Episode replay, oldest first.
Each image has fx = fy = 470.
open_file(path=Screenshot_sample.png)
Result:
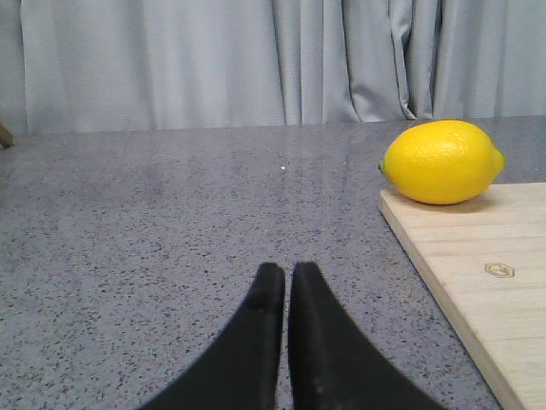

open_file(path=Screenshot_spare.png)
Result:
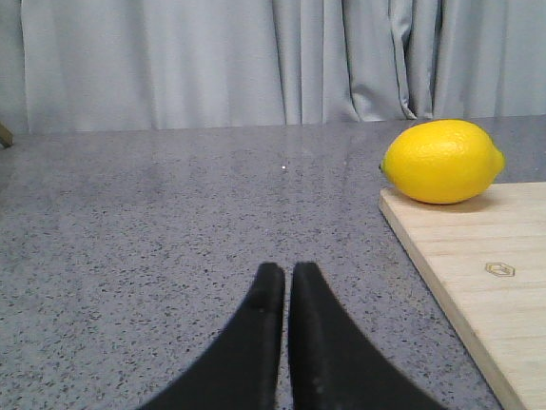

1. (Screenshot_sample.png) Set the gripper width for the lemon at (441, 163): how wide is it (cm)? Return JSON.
{"answer_cm": 7.4}
